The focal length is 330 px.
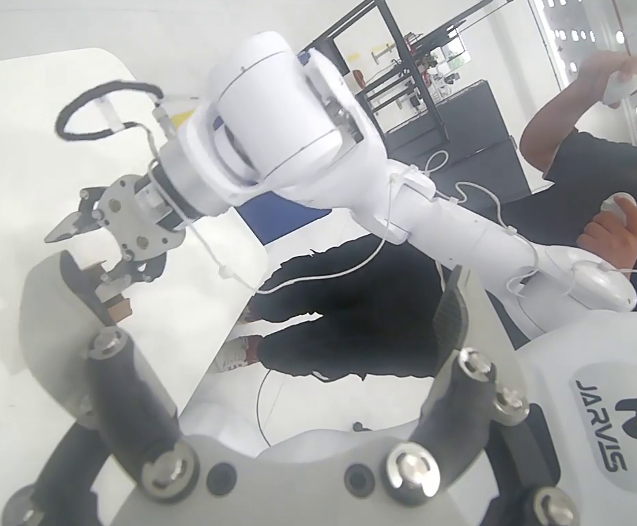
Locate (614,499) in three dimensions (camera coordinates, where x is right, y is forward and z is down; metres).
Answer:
(0.199, 0.213, 0.159)

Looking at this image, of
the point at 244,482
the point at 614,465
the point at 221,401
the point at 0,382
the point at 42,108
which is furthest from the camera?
the point at 221,401

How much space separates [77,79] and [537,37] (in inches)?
271.39

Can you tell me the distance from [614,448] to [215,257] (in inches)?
24.76

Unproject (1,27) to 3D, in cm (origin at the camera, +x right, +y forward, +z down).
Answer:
(-119.8, 102.5, -89.3)

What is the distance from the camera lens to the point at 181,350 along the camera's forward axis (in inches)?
21.69

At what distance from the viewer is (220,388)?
54.47 inches

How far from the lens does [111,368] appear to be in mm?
69

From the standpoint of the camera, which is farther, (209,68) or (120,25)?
(209,68)

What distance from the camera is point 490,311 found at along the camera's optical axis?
0.355ft

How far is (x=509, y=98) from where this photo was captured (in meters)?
5.490

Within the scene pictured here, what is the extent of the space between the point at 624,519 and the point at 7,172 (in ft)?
2.393

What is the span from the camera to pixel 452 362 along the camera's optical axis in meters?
0.087

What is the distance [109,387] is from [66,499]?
0.025m

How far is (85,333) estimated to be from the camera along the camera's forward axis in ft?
0.247

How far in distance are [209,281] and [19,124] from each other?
0.403 meters

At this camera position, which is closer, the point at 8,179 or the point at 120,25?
the point at 8,179

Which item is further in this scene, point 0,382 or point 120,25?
point 120,25

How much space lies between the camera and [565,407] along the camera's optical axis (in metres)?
0.270

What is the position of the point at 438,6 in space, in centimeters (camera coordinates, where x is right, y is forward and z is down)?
(208.9, 547.9, -444.1)

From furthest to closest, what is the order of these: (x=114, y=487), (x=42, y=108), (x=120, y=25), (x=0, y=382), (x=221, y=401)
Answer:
(x=120, y=25) > (x=221, y=401) > (x=42, y=108) > (x=114, y=487) > (x=0, y=382)

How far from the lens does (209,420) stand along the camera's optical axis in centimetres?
92.5

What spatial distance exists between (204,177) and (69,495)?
22.1 centimetres
